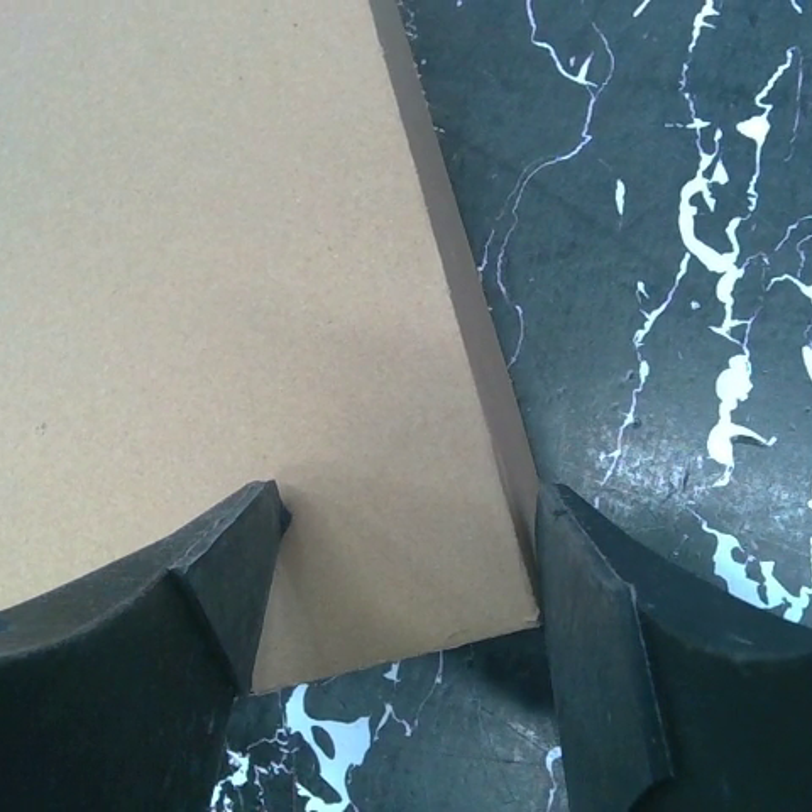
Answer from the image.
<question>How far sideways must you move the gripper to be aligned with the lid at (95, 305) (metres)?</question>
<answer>left by 0.077 metres</answer>
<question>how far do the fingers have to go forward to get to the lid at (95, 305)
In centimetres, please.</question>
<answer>approx. 5.5 centimetres</answer>
